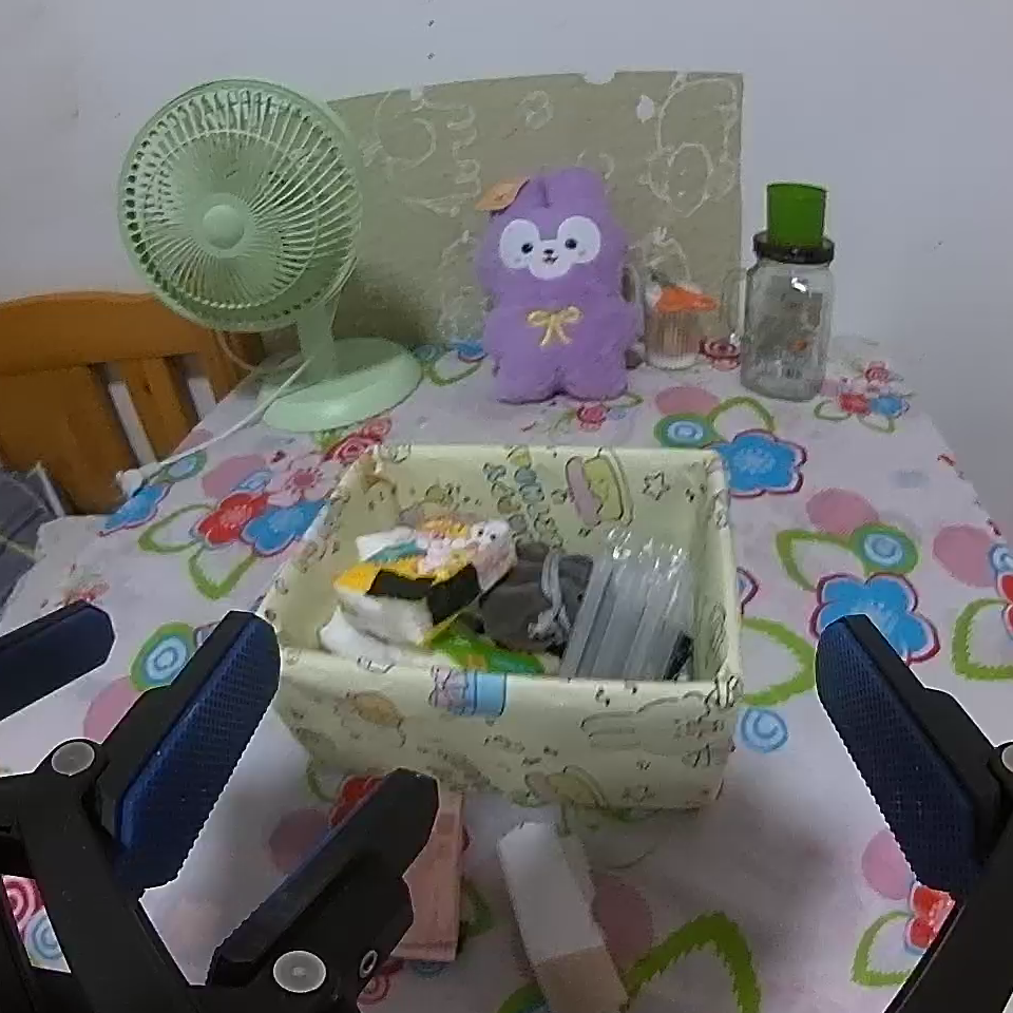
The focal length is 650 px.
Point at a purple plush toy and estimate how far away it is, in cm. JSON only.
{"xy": [552, 292], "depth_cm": 55.5}
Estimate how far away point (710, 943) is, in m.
0.197
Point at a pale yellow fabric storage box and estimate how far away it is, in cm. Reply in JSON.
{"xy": [510, 725], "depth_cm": 22.1}
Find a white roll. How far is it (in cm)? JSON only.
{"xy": [557, 925], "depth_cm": 20.2}
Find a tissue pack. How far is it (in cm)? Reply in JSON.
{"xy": [415, 588], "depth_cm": 26.0}
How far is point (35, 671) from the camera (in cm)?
11.5
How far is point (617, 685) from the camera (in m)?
0.209
